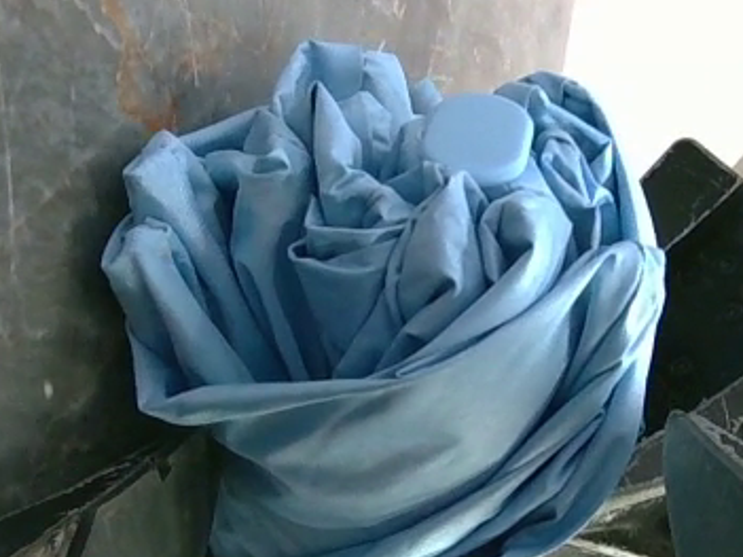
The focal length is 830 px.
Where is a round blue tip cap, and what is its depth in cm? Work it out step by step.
Pixel: (479, 134)
Edge pixels: (431, 111), (528, 159)
Size in pixels = sqrt((528 - 431)**2 + (159 - 111)**2) = 108 px
Real size ~ 1.6 cm
Depth = focal length * real size / size in pixels = 830 * 1.6 / 108 = 12.3 cm
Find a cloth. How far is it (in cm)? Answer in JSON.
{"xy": [407, 346], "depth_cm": 11.7}
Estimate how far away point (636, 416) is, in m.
0.133
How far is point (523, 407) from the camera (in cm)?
12.1
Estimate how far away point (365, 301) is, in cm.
11.9
